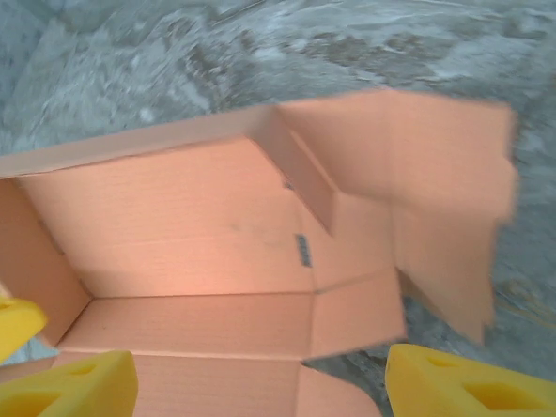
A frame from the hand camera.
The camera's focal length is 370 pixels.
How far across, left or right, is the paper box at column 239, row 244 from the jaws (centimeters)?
left: 0.9 cm
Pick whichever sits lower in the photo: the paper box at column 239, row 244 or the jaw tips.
the jaw tips
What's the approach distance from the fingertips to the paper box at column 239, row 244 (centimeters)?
~8.9 cm
